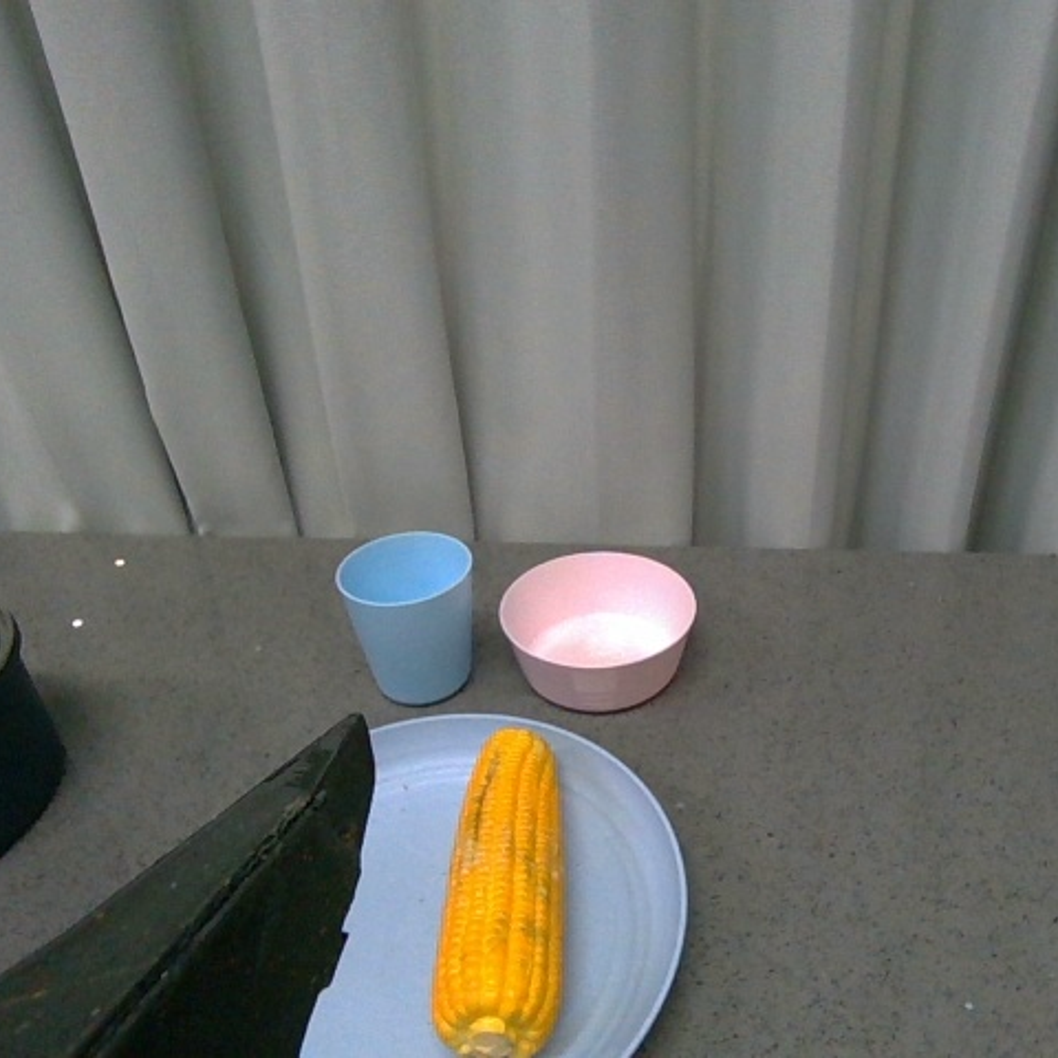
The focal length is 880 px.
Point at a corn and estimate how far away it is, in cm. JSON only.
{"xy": [499, 970], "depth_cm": 32.7}
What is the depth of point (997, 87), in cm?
53.1
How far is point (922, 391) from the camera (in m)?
0.65
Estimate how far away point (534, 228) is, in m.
0.57
